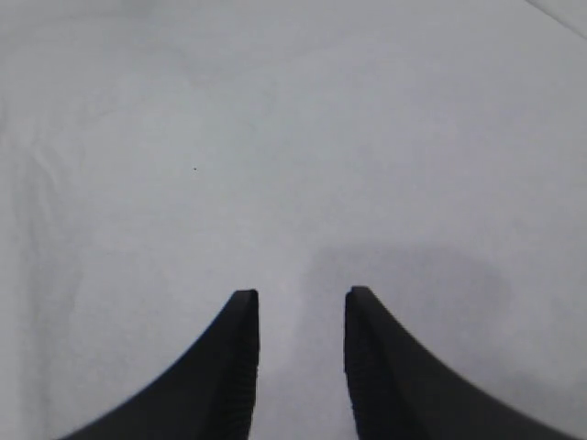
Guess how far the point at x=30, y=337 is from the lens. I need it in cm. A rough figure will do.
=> approx. 20 centimeters
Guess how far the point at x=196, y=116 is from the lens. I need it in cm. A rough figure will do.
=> approx. 28 centimeters
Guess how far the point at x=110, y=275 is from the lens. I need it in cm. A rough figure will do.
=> approx. 22 centimeters
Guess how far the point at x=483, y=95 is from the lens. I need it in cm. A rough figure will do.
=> approx. 29 centimeters
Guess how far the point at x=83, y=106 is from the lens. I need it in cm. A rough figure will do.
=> approx. 29 centimeters
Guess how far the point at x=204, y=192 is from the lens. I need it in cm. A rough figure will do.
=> approx. 25 centimeters
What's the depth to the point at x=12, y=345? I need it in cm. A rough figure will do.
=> approx. 20 centimeters
